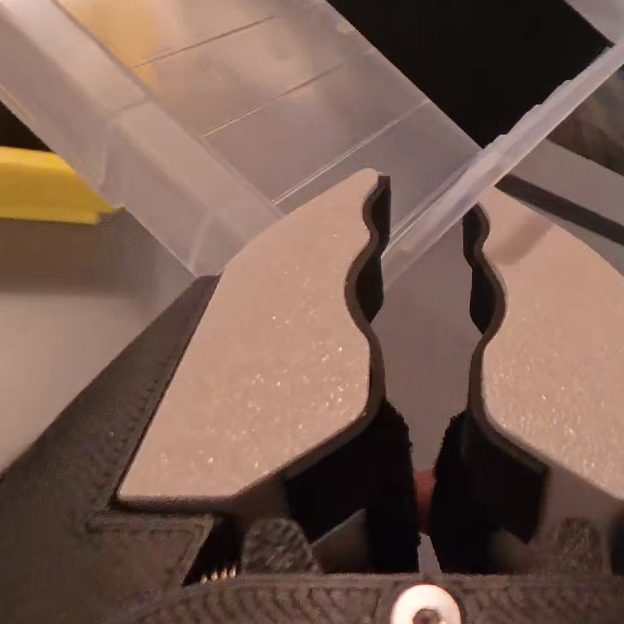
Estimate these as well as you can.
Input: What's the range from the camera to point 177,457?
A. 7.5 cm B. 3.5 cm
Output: A
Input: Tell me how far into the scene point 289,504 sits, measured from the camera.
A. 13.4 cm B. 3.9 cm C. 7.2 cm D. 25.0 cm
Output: C
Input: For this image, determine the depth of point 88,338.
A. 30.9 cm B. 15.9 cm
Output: A
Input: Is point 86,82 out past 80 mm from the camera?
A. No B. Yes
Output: B
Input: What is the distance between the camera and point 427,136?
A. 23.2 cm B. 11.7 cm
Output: A
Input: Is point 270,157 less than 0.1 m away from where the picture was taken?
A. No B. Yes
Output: A
